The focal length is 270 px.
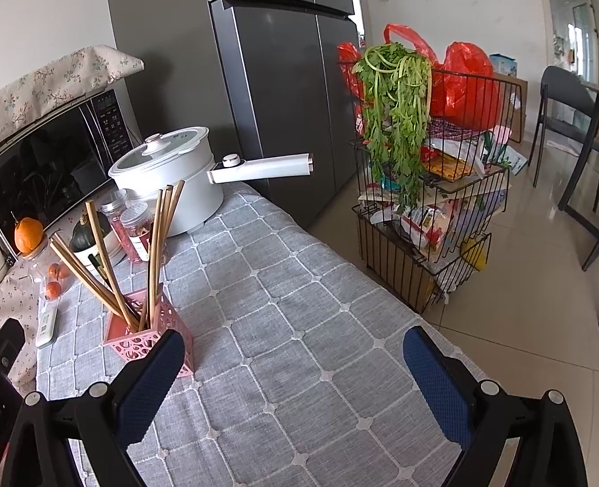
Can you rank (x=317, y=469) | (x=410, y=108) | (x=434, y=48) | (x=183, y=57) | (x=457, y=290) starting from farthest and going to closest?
(x=434, y=48) > (x=457, y=290) > (x=183, y=57) > (x=410, y=108) > (x=317, y=469)

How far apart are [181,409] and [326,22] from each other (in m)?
1.13

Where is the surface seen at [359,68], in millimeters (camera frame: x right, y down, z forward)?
(87, -251, 325)

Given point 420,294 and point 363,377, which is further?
point 420,294

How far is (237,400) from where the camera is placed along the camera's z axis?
0.27 m

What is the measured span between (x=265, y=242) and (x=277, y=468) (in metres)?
0.36

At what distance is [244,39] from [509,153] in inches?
24.93

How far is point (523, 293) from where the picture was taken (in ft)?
2.11

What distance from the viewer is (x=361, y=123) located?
53.7 cm

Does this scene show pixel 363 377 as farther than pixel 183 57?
No

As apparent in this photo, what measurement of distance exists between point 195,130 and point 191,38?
29.5 cm

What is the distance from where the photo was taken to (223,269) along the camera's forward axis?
1.454ft

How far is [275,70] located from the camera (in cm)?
61.6

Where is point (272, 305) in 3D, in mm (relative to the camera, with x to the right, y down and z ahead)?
(-37, 86, 371)

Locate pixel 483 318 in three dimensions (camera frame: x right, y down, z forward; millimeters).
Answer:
(514, 202, 614)

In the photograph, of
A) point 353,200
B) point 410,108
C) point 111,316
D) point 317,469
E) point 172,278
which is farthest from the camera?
point 353,200

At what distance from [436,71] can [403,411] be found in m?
0.42

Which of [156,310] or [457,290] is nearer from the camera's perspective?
[156,310]

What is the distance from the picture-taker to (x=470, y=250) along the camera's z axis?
1.943ft

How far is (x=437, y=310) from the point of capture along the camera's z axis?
0.67 metres

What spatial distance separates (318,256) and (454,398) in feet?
1.23

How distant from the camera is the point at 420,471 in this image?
6.60 inches

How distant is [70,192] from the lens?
509mm
